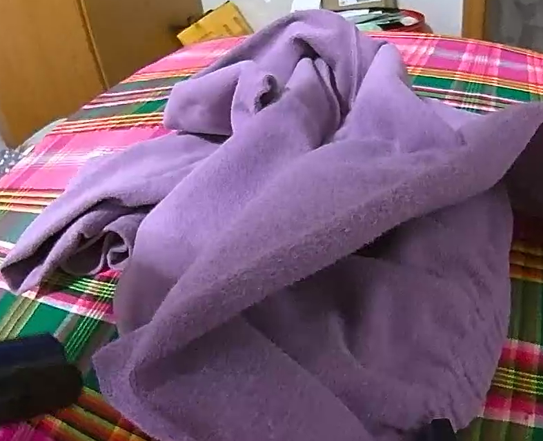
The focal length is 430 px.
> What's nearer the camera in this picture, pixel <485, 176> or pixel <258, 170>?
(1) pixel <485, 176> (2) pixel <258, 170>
(1)
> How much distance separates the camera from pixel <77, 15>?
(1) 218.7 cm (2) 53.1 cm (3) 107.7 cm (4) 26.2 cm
(3)
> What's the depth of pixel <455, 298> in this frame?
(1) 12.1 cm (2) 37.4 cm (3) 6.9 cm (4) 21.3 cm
(1)
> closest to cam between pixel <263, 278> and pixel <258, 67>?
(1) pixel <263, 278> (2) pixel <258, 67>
(1)
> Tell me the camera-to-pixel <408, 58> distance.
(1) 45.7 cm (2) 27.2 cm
(1)
